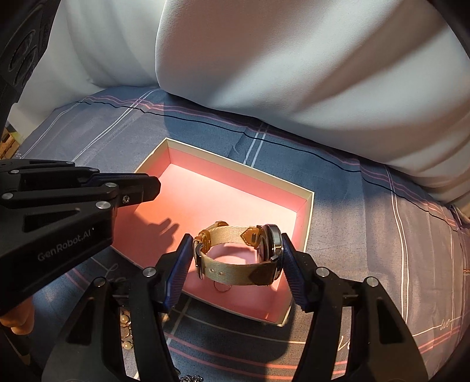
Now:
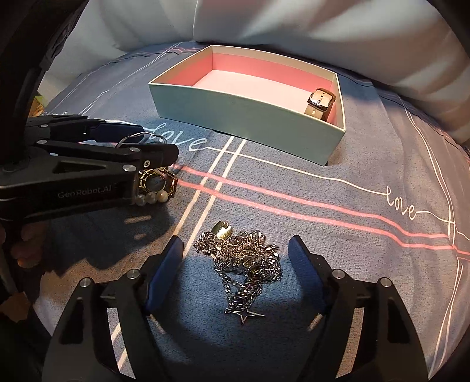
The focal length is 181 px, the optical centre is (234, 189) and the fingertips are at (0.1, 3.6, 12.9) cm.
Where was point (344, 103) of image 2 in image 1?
[315, 215]
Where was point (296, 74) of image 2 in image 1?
[265, 188]
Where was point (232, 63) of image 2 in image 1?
[191, 163]
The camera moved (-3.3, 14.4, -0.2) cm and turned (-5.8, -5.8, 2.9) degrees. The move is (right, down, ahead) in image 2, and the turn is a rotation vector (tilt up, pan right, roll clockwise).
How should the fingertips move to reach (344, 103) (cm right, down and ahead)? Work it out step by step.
In image 1: (315, 215)
Lens distortion: too large to triangulate
Depth ≈ 21.6 cm
Right of the camera ≈ 16.9 cm
Down from the camera ≈ -13.3 cm
From the fingertips = (right, down, depth) - fingertips = (16.9, -13.3, 21.6) - (0.1, 3.6, 12.9) = (16.8, -16.9, 8.7) cm
Between the fingers? no
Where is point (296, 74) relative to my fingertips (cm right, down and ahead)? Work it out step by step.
In image 1: (265, 188)
Lens distortion: too large to triangulate
Depth ≈ 21.7 cm
Right of the camera ≈ 9.3 cm
Down from the camera ≈ -17.1 cm
From the fingertips = (right, down, depth) - fingertips = (9.3, -17.1, 21.7) - (0.1, 3.6, 12.9) = (9.2, -20.7, 8.8) cm
Between the fingers? no
